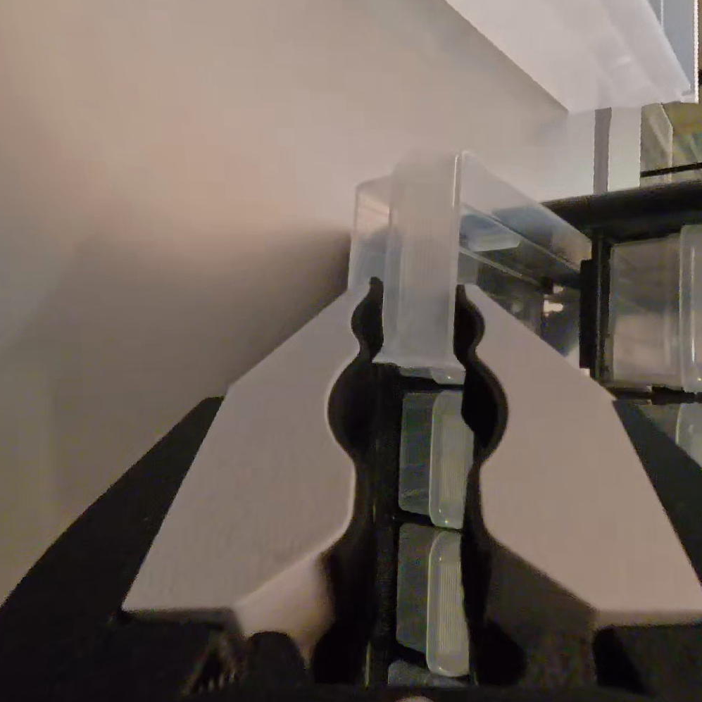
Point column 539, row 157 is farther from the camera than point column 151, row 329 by 23.9 centimeters.
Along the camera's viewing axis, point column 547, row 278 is 21.5 centimeters out.
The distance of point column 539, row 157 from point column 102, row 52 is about 34.4 centimeters.
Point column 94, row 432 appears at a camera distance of 18.0 centimeters.
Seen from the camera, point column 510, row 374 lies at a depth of 9.7 centimeters.
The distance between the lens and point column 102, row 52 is 18.0 centimeters.
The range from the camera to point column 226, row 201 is 21.4 centimeters.
